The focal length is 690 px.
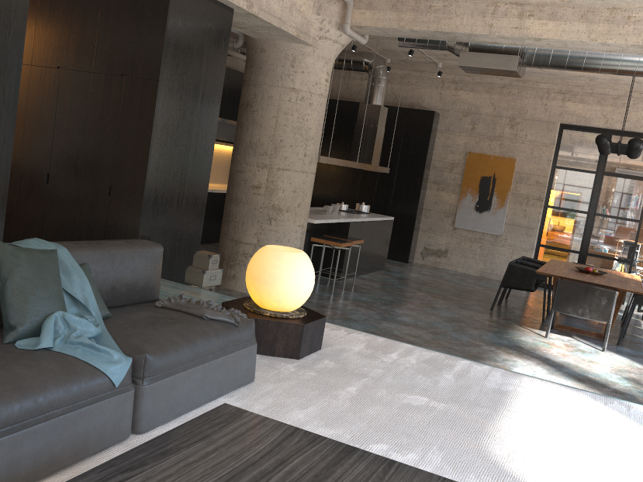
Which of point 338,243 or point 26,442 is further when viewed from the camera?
point 338,243

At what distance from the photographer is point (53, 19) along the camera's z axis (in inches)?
242

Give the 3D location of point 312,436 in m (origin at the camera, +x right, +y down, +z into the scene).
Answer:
(-0.03, 0.68, 2.39)

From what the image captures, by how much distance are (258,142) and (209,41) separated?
2020 millimetres

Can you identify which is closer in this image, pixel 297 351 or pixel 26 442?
pixel 26 442

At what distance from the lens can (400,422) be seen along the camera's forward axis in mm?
3551

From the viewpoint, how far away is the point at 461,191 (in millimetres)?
13591

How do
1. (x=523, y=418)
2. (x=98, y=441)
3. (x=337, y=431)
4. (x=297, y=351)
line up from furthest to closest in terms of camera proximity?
(x=297, y=351)
(x=523, y=418)
(x=337, y=431)
(x=98, y=441)

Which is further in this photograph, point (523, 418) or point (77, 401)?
point (523, 418)

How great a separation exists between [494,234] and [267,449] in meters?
11.7

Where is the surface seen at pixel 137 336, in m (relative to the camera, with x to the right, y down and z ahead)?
(-0.80, 0.42, 2.99)

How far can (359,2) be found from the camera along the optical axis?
789cm

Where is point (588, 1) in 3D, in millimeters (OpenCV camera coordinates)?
(2599, -2342, 6784)

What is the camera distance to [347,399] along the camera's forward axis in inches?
148

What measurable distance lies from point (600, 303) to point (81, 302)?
23.3ft

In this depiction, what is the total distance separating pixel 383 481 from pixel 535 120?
39.1 ft

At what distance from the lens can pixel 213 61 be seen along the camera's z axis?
6397mm

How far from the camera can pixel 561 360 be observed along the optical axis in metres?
7.56

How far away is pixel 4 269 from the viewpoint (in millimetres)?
2702

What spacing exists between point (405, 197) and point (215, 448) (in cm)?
1176

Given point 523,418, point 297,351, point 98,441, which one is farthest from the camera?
point 297,351

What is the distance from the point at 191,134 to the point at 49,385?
13.8 ft

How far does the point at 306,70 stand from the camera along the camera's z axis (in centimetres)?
810
